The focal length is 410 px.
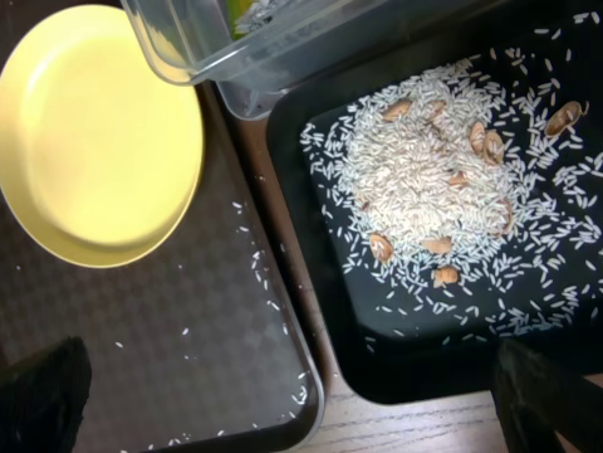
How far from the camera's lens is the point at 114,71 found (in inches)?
11.59

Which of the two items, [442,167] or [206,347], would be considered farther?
[206,347]

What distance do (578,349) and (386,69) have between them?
0.192 metres

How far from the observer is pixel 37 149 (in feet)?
1.043

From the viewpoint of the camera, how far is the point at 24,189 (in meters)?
0.317

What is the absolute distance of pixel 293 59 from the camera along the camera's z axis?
218 mm

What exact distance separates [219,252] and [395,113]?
5.95 inches

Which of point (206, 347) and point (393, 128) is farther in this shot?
point (206, 347)

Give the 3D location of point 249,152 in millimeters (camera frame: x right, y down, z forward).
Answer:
(-36, -50, 278)

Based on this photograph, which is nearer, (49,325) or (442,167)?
(442,167)

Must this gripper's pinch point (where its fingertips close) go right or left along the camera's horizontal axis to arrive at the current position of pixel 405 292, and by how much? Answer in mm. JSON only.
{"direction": "right", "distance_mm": 70}

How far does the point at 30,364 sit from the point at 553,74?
0.876ft

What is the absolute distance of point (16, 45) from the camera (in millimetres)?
299

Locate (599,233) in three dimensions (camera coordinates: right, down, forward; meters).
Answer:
(0.166, 0.004, 0.232)

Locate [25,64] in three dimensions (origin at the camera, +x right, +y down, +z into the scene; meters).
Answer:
(-0.215, -0.126, 0.306)

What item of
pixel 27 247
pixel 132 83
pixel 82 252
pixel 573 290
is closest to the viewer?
pixel 573 290

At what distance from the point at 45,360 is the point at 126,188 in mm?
247

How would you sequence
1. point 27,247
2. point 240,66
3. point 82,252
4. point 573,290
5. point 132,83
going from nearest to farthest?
1. point 240,66
2. point 573,290
3. point 132,83
4. point 82,252
5. point 27,247

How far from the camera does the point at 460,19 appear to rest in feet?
0.738

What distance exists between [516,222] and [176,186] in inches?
8.82

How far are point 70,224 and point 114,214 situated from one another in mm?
43

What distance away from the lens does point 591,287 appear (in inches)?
9.32

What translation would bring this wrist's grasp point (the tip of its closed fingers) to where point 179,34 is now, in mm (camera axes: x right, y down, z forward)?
(-56, -128, 101)

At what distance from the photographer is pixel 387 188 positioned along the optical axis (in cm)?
25.6

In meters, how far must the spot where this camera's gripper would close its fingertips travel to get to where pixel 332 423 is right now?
0.220

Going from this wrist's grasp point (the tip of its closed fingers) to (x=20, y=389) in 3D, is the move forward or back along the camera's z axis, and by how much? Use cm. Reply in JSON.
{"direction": "back", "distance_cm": 2.4}

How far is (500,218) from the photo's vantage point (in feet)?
0.796
